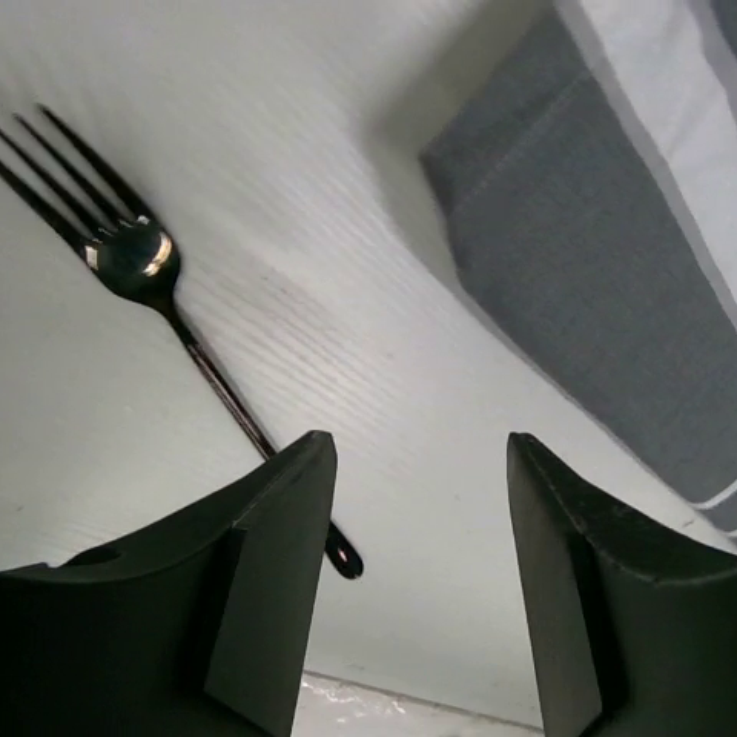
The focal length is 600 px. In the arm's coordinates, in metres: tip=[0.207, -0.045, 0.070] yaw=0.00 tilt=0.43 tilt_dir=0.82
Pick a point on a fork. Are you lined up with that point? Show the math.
Fork: pixel (146, 254)
Where the gripper would land: (363, 322)
Offset right in the image ≈ -0.060 m
Offset up in the image ≈ 0.033 m
Image right, in the arm's axes = (cos(yaw), sin(yaw)) = (cos(0.00), sin(0.00)) = (1.000, 0.000)
Image up, in the arm's axes = (-sin(yaw), cos(yaw)) = (0.000, 1.000)
Move = offset right × image right + offset up × image up = -0.060 × (1.000, 0.000) + 0.033 × (0.000, 1.000) = (-0.060, 0.033) m
New position = tip + move = (0.207, -0.045) + (-0.060, 0.033) = (0.147, -0.012) m
Length of the move = √((-0.060)² + 0.033²) = 0.068 m
Lined up (within 0.02 m)? 0.068 ≥ 0.02, so no
